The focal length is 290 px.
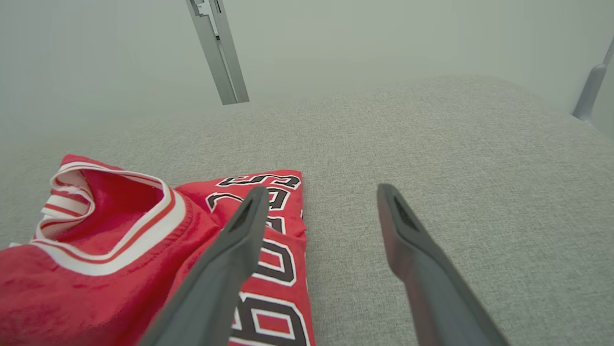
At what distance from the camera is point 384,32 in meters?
0.688

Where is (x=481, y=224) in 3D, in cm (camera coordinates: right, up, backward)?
(13.6, -4.0, -21.9)

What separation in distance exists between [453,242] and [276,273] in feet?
0.443

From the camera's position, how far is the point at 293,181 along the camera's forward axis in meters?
0.251

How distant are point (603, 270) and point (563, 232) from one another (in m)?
0.033

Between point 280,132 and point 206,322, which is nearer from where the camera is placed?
point 206,322

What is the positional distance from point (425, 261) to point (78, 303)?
15.9 centimetres

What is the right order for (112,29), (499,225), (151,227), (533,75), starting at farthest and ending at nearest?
(533,75) > (112,29) > (499,225) > (151,227)

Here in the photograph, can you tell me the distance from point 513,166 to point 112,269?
32.6 cm

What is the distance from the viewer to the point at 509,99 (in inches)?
14.87

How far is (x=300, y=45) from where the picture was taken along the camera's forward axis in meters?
0.704

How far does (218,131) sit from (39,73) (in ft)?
2.353

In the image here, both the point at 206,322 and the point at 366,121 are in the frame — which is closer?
the point at 206,322

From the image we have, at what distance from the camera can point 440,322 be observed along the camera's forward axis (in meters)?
0.062

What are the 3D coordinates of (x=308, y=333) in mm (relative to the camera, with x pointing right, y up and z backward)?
(1, -86, -153)

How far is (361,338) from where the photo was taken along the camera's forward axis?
0.569 feet

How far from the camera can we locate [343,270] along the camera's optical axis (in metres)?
0.205

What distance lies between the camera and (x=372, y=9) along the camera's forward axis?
65.7 cm

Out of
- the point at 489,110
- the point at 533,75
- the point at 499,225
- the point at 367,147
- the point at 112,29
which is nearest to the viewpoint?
the point at 499,225

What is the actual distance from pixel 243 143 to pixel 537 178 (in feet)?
0.988

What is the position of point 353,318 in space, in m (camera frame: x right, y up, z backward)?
(0.030, -0.093, -0.182)

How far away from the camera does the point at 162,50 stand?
706 mm

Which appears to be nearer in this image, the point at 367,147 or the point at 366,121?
the point at 367,147
